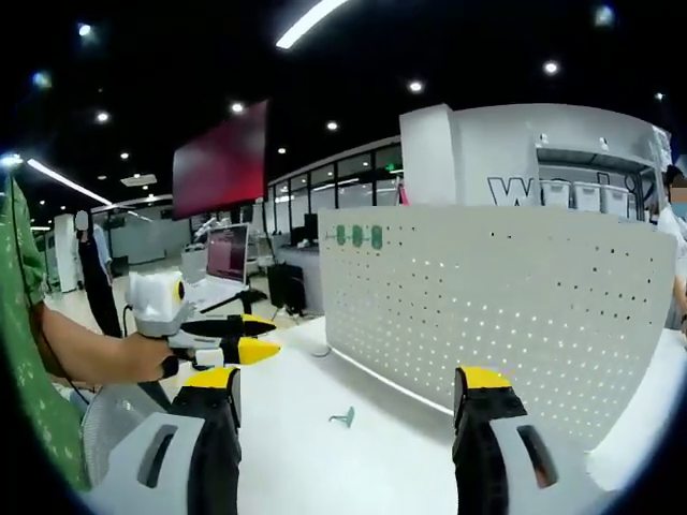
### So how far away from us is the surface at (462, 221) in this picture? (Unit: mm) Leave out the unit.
283

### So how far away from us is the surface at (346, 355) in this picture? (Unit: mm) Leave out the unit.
549

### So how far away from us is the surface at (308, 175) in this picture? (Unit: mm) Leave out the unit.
5025

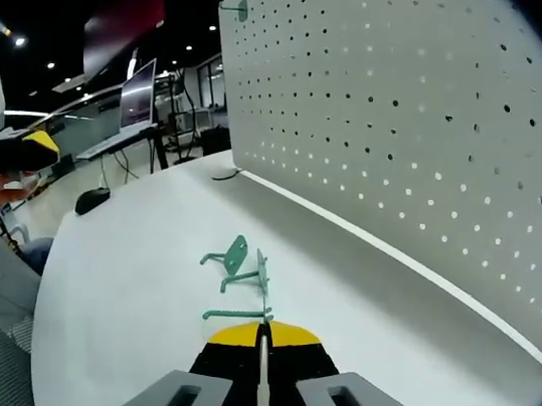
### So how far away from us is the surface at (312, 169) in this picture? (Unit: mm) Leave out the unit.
265

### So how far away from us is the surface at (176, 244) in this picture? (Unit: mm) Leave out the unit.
235

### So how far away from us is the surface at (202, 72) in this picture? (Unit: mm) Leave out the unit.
4968

